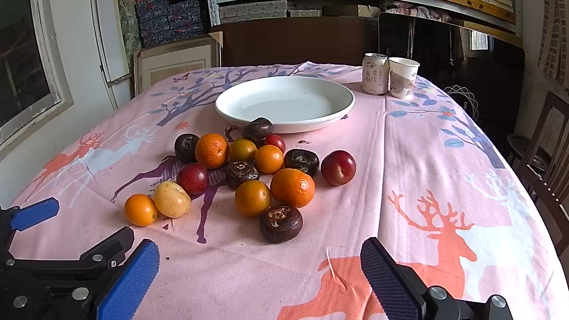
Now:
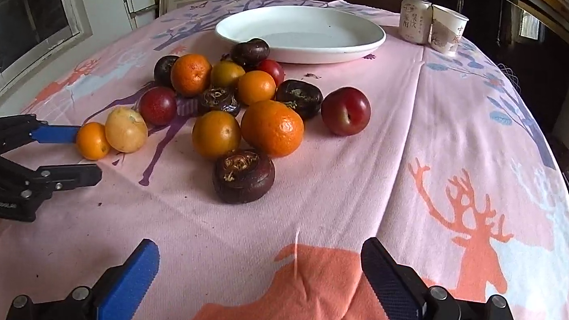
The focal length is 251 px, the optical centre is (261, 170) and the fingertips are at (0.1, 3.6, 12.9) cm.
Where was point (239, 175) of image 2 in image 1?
[282, 222]
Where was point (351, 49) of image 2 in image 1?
[331, 116]
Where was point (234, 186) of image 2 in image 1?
[280, 230]
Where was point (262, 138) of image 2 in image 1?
[291, 196]
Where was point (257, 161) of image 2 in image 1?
[290, 211]
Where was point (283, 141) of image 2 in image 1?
[304, 196]
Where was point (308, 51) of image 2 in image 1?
[299, 124]
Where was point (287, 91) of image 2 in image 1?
[293, 158]
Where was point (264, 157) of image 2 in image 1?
[294, 208]
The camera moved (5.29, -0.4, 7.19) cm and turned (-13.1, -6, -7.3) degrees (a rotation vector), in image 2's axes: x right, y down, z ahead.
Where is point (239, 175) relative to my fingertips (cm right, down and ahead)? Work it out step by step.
Match in image 1: (282, 222)
Lens distortion: small
Without the rotation = (282, 222) rotated by (13.1, 6, 7.3) degrees = (305, 168)
Disparity in x = 305 - 239 = 66 px
Pixels from centre = 305 - 261 = 44 px
Depth = (focal length * move right - pixels from centre * move ahead) / disparity = (251 * 5.29 - 44 * 7.19) / 66 = (1327.79 - 316.36) / 66 = 1011.43 / 66 = 15.3 cm
Right of the camera = (x - centre x) * depth / focal length = (239 - 261) * 15.3 / 251 = -1.3 cm
Down from the camera = (y - centre y) * depth / focal length = (175 - 170) * 15.3 / 251 = 0.3 cm
Offset = (right, down, depth) - fingertips = (-1.3, 0.3, 15.3) - (0.1, 3.6, 12.9) = (-1.4, -3.3, 2.4) cm
Would the fingertips close on that exact spot? no
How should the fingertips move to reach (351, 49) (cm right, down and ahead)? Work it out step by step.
Match in image 1: (331, 116)
Lens distortion: too large to triangulate
Depth by eye: about 24.4 cm
Right of the camera: about 10.0 cm
Down from the camera: about -13.5 cm
Offset = (right, down, depth) - fingertips = (10.0, -13.5, 24.4) - (0.1, 3.6, 12.9) = (9.9, -17.1, 11.5) cm
Would the fingertips close on that exact spot? no
